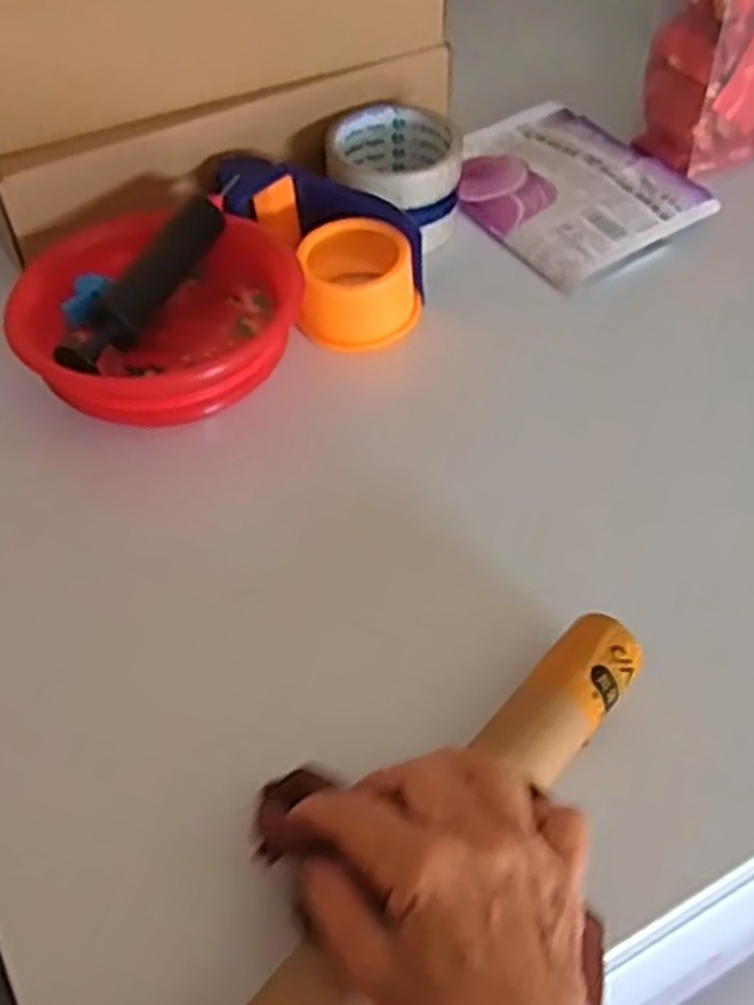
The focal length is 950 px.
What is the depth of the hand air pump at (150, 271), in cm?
55.4
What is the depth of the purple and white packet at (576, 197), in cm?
66.7
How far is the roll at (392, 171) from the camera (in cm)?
62.9
